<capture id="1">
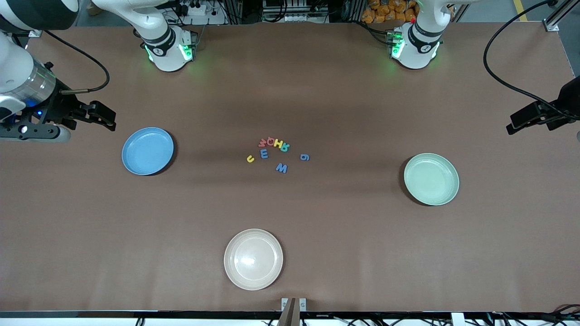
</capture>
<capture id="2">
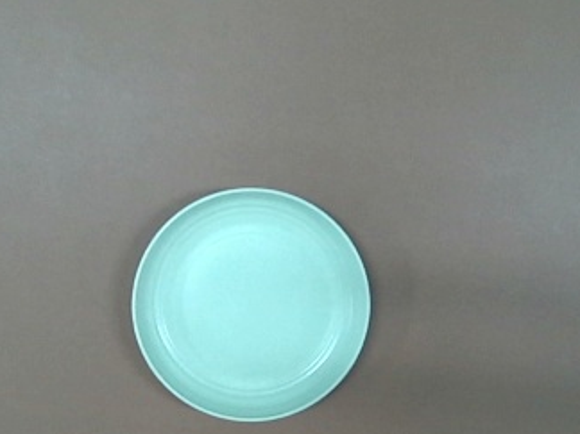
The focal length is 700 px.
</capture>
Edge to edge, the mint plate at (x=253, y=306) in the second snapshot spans 20.0 centimetres.
